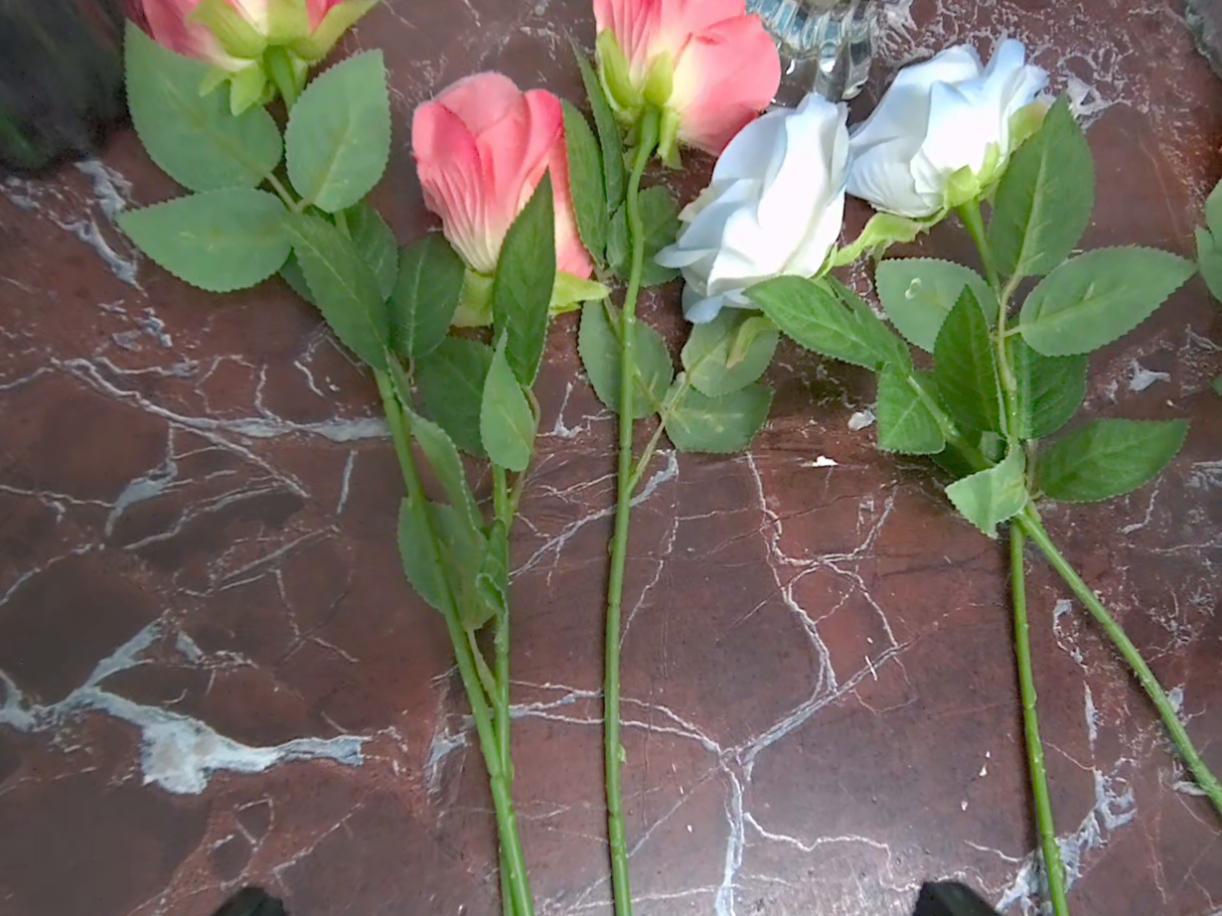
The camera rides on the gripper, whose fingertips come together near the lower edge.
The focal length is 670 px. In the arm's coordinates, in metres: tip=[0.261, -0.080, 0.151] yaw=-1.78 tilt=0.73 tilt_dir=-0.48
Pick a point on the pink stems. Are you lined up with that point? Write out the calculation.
Pink stems: at (499, 758)
Going straight down, the gripper lands at: (510, 795)
Gap right in the image ≈ -0.004 m
Gap up in the image ≈ 0.010 m
Image right, in the arm's axes = (cos(yaw), sin(yaw)) = (cos(-1.78), sin(-1.78)) = (-0.208, -0.978)
Image up, in the arm's axes = (-sin(yaw), cos(yaw)) = (0.978, -0.208)
Move = gap right · image right + gap up · image up = -0.004 · (-0.208, -0.978) + 0.010 · (0.978, -0.208) = (0.011, 0.002) m
New position = tip + move = (0.261, -0.080) + (0.011, 0.002) = (0.272, -0.078) m
Distance to move = √(0.011² + 0.002²) = 0.011 m
Lined up (within 0.02 m)? 0.011 < 0.02, so yes
